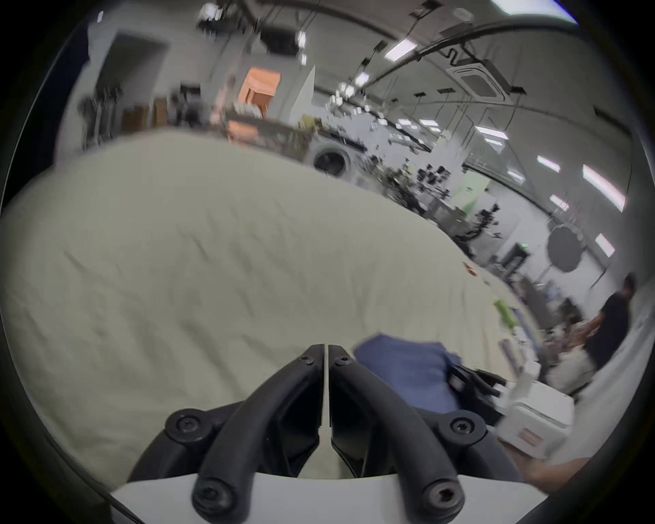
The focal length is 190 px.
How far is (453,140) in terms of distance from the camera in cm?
524.3

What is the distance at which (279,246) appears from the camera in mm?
316

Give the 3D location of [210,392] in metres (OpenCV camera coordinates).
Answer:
(-0.100, 0.111, 0.120)

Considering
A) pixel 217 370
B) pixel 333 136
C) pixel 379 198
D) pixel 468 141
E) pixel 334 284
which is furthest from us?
pixel 468 141

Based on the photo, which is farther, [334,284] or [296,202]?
[296,202]

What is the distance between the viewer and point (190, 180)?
1.163ft

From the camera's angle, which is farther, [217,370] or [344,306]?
[344,306]

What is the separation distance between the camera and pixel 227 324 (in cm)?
17.7

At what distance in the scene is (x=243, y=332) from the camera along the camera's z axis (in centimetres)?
18.1

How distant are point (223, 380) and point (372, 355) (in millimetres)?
180

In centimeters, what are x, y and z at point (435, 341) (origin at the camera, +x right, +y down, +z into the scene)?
(20.1, 14.9, 30.9)

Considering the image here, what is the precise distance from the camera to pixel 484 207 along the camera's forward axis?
3.900 metres

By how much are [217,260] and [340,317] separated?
0.185m

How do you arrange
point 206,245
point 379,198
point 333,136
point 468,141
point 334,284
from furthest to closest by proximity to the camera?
point 468,141 → point 333,136 → point 379,198 → point 334,284 → point 206,245

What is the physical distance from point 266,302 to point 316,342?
76 mm

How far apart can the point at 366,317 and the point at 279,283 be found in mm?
138

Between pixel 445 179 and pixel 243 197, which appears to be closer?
pixel 243 197

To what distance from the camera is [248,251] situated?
0.899 feet

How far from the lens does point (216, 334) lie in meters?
0.164

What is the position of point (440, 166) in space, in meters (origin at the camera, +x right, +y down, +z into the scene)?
(3.045, -2.594, 4.237)

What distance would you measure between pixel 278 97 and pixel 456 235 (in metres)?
6.764

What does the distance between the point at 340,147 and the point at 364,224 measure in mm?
1713

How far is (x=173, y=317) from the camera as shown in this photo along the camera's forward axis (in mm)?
149
